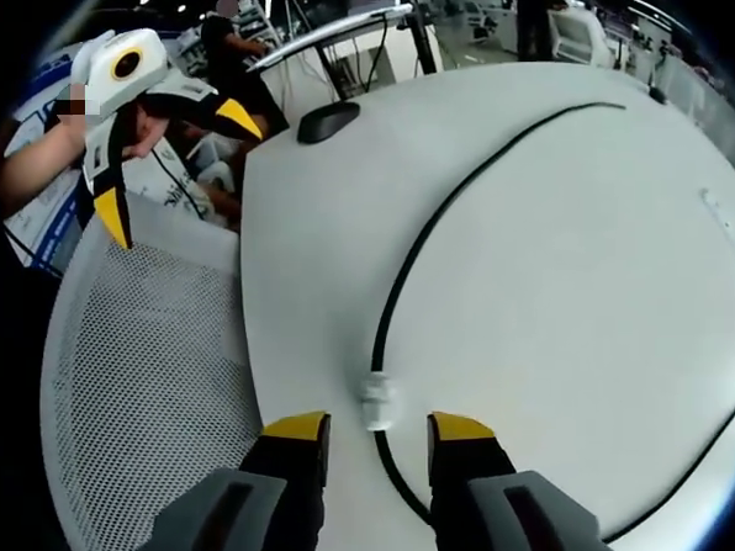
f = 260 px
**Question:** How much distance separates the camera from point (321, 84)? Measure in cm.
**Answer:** 126.7

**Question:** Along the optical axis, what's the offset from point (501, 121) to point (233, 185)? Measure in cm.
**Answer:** 58.3

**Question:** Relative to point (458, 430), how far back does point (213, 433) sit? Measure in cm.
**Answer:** 6.9

